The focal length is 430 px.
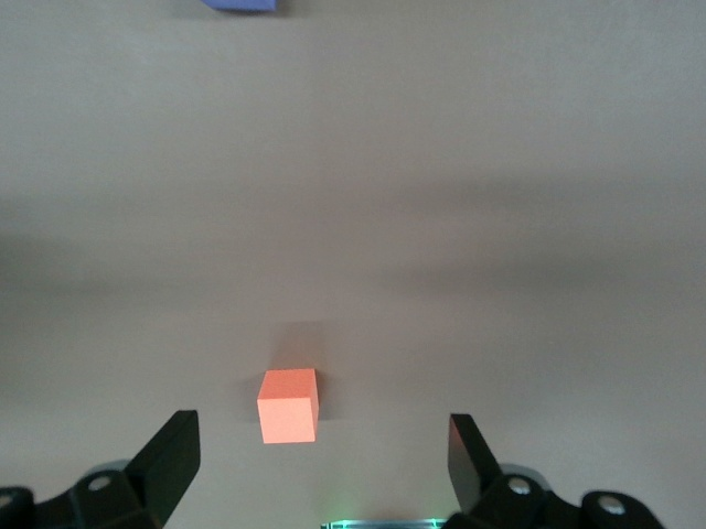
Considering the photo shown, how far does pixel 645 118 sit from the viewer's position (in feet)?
1.41

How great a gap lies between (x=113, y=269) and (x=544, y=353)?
52.2 cm

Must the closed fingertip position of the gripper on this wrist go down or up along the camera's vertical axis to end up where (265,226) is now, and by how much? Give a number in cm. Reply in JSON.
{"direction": "up", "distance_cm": 10.3}

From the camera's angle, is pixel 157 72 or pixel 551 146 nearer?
pixel 157 72

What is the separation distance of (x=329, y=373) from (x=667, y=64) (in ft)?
1.60

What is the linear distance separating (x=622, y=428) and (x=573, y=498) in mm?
137

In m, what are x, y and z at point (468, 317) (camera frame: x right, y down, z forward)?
(0.134, 0.062, 0.509)

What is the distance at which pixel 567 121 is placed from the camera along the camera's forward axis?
430 millimetres

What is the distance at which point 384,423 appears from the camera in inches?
22.24

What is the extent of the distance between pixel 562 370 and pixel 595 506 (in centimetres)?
49.6

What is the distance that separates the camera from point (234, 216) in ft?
1.50

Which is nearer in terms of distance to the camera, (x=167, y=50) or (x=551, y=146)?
(x=167, y=50)

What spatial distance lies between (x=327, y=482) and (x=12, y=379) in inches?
16.83

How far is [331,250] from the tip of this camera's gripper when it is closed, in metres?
0.32

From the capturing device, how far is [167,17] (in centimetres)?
39.0

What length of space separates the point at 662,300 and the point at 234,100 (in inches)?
21.01

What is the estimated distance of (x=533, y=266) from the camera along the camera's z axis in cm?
48.6

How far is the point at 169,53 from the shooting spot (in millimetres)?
400

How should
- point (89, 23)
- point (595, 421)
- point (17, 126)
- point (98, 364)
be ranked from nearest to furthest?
point (89, 23) < point (17, 126) < point (98, 364) < point (595, 421)

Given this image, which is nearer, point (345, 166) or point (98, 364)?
point (345, 166)

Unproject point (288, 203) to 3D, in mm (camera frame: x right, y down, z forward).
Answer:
(-72, -67, 454)

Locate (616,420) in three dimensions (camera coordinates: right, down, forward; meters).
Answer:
(0.351, 0.208, 0.570)

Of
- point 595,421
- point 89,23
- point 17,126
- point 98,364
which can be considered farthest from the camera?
point 595,421

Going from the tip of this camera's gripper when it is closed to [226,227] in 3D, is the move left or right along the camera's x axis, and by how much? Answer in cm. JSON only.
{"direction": "left", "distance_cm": 12.9}

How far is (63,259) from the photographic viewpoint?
0.47 metres

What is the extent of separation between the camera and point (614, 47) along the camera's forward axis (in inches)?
15.99

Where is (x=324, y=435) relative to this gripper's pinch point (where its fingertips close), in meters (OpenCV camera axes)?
(-0.031, 0.168, 0.407)
